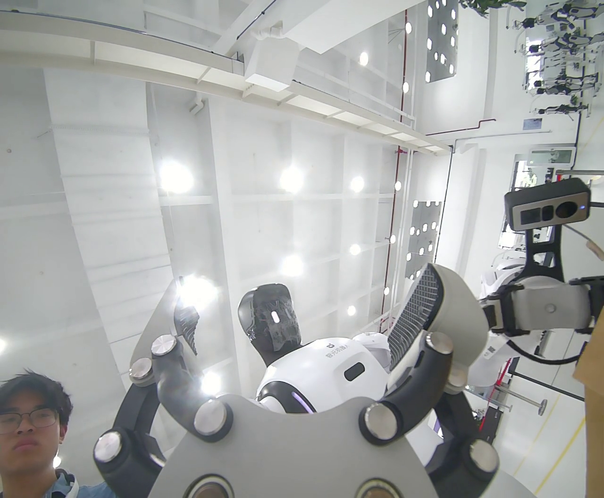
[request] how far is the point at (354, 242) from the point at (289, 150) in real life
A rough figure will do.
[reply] about 2.6 m
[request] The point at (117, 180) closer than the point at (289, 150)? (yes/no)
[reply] yes
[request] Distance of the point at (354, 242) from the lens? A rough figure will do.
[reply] about 5.3 m
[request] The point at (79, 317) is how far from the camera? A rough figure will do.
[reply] about 2.6 m
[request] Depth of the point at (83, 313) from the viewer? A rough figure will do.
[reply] about 2.6 m
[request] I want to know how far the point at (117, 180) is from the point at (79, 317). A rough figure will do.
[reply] about 1.6 m
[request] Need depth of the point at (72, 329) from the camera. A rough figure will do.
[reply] about 2.5 m
